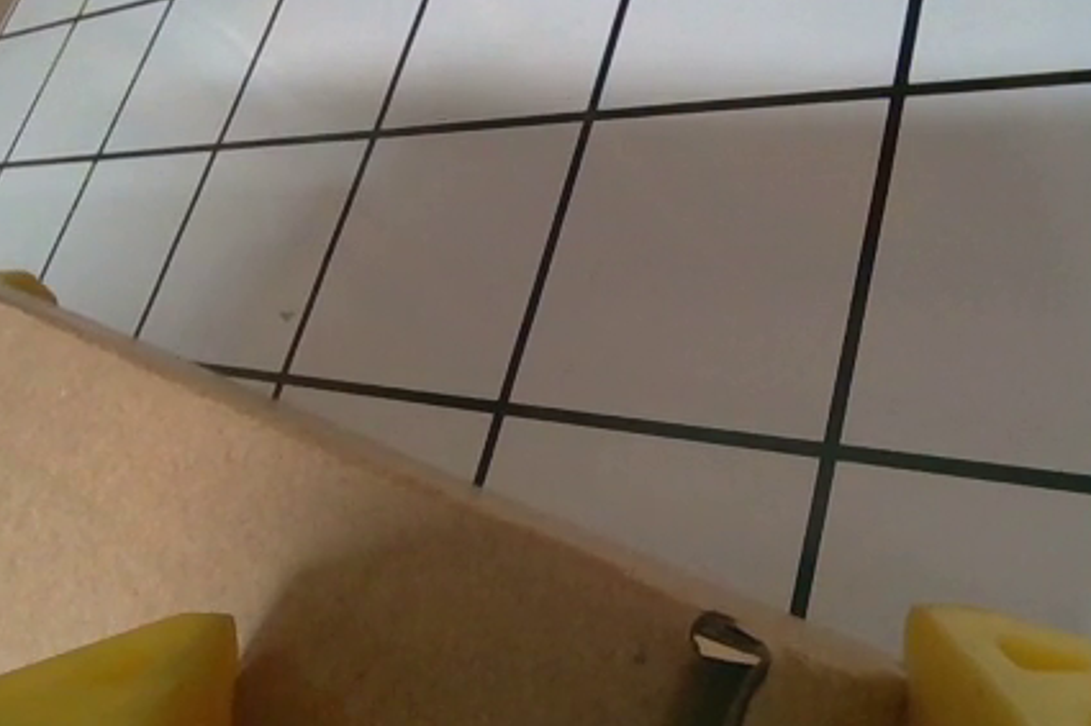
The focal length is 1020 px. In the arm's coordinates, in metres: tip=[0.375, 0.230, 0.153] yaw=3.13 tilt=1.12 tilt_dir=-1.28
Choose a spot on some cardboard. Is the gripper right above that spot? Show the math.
Cardboard: at (478, 706)
Going straight down, the gripper lands at: (571, 669)
Error right in the picture ≈ 0.001 m
Error up in the picture ≈ -0.006 m
Picture right, in the arm's axes = (cos(yaw), sin(yaw)) = (cos(3.13), sin(3.13)) = (-1.000, 0.012)
Picture up, in the arm's axes = (-sin(yaw), cos(yaw)) = (-0.012, -1.000)
Move = error right × picture right + error up × picture up = 0.001 × (-1.000, 0.012) + (-0.006) × (-0.012, -1.000) = (-0.001, 0.006) m
New position = tip + move = (0.375, 0.230) + (-0.001, 0.006) = (0.374, 0.236) m
Length of the move = √((-0.001)² + 0.006²) = 0.006 m
Lined up (within 0.02 m)? 0.006 < 0.02, so yes
